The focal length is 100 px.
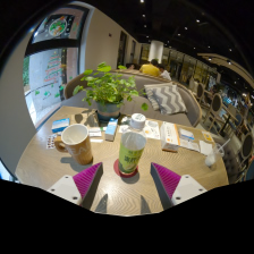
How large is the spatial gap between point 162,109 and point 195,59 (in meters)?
5.983

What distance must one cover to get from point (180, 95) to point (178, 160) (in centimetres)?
117.5

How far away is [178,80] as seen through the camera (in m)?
5.038

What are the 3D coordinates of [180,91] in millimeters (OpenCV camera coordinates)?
(783, -517, 1239)

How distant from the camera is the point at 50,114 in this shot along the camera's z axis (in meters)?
1.095

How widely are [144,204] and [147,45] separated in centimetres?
665.8

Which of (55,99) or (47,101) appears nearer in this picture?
(47,101)

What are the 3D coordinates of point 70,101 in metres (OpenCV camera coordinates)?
(-0.698, -0.307, 1.047)

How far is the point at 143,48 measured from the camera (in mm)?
4547

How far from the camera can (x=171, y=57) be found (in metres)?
4.324

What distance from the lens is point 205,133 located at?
1.886ft

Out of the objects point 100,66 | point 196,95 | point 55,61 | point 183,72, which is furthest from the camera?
point 183,72

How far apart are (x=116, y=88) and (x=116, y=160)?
29.5 centimetres

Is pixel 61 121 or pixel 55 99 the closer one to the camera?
pixel 61 121

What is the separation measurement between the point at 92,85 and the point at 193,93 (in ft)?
11.575

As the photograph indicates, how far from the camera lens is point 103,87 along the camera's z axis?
1.371 ft

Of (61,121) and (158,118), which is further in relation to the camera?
(158,118)

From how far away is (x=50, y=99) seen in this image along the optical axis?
3.363 feet

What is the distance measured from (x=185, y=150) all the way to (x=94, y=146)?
0.436 metres

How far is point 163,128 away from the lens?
47.4cm

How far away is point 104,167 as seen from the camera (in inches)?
12.92

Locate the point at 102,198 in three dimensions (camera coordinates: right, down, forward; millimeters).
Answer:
(-77, 223, 235)

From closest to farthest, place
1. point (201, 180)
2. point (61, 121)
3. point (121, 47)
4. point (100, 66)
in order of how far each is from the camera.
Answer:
point (201, 180), point (100, 66), point (61, 121), point (121, 47)
